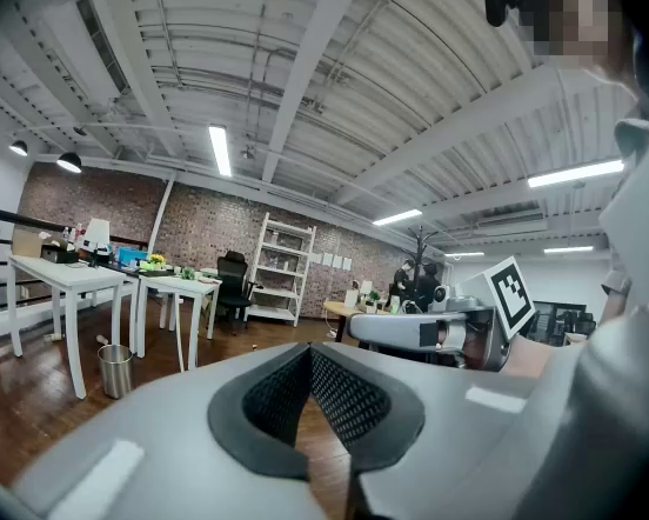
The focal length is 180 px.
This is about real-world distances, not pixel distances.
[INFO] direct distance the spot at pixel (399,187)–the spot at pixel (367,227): 1.63 m
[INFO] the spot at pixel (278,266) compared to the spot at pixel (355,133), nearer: The spot at pixel (355,133)
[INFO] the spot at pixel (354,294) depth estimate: 2.33 m
